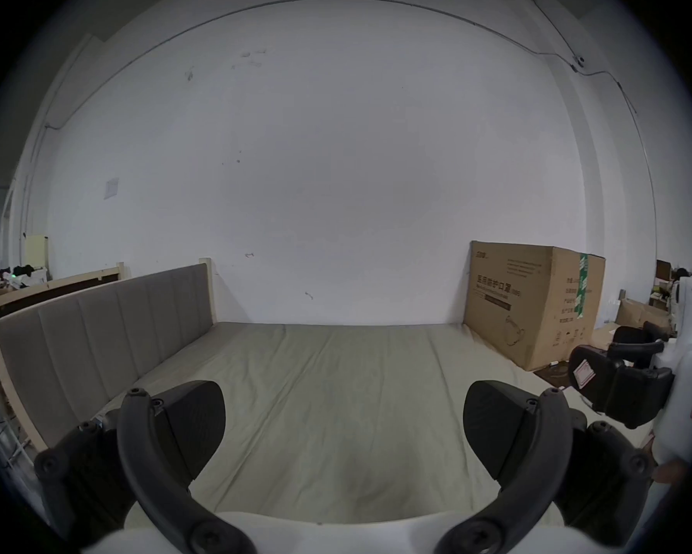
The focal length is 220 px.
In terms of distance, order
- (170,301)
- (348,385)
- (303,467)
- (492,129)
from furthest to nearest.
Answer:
1. (492,129)
2. (170,301)
3. (348,385)
4. (303,467)

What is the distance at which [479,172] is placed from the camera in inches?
41.89

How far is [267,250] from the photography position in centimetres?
112.9

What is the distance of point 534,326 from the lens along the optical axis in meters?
0.634

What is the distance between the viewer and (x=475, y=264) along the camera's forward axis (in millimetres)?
1114

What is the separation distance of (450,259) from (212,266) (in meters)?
1.365

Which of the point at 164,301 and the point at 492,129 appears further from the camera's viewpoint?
the point at 492,129

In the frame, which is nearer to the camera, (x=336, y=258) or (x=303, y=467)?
(x=303, y=467)

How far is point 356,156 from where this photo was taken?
106.1 centimetres

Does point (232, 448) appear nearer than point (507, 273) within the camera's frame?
Yes

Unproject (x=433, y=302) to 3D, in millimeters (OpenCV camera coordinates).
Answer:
(506, 146, 1198)

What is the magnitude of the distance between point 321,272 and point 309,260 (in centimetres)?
9.0

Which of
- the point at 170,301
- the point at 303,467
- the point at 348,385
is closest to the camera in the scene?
the point at 303,467

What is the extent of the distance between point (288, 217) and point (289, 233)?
0.085 meters

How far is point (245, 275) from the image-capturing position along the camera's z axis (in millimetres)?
1143

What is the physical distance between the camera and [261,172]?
1.061 meters

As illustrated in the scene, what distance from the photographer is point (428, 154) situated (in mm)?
1054

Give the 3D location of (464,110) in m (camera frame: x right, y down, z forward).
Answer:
(0.736, -1.036, 0.983)

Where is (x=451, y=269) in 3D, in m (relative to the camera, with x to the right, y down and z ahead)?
(0.608, -0.044, 1.171)

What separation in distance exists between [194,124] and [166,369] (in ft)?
4.683

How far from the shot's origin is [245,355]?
800 millimetres

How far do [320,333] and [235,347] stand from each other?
411 mm

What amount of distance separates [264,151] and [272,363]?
1.075 meters
